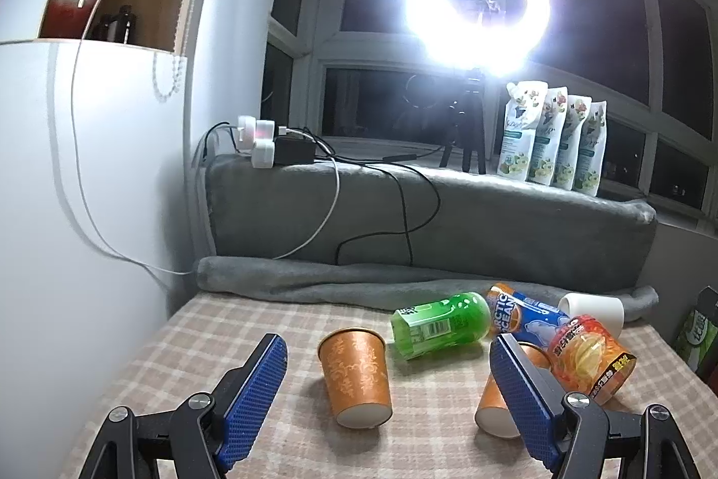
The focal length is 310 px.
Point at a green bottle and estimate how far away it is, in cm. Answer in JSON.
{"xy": [458, 320], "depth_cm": 36.3}
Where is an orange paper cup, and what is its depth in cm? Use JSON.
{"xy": [350, 355], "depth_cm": 28.0}
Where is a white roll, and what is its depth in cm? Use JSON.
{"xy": [607, 309], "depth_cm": 36.9}
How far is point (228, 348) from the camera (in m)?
0.34
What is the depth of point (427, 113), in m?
1.15
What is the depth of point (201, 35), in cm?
36.8
